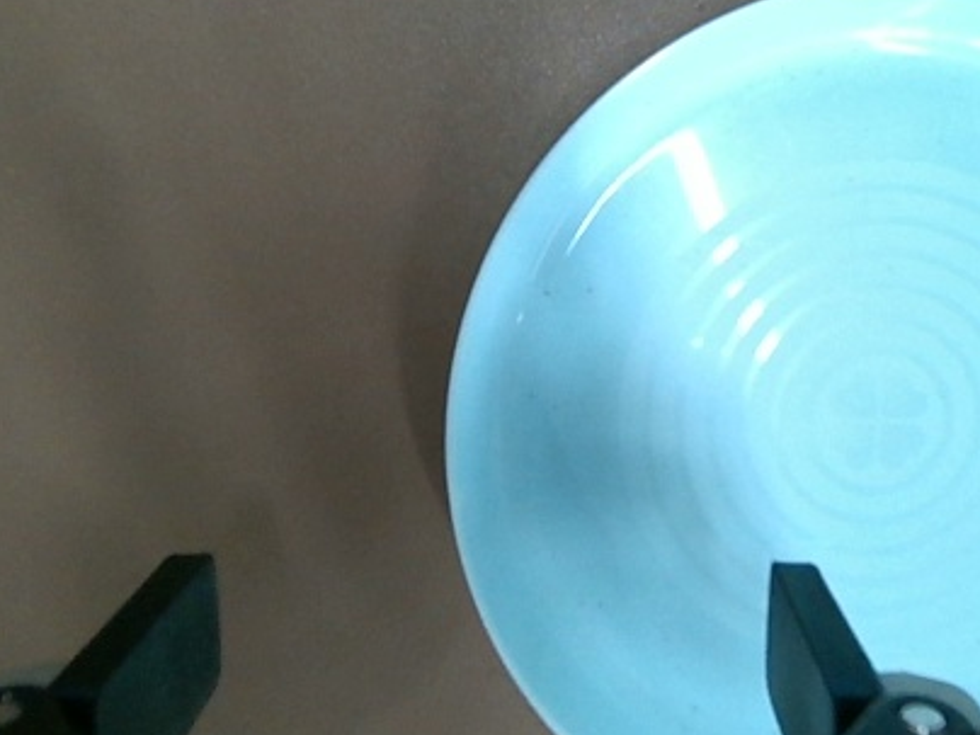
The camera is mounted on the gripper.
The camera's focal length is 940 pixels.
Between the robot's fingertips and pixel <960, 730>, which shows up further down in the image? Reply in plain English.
Pixel <960, 730> is further down in the image.
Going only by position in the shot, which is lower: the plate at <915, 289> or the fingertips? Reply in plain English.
In the shot, the fingertips appear lower than the plate at <915, 289>.
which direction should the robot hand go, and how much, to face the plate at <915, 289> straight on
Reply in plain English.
Translate 8.6 centimetres to the right and 4.6 centimetres up.
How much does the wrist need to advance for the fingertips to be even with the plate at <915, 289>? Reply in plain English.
Roughly 3.9 centimetres.
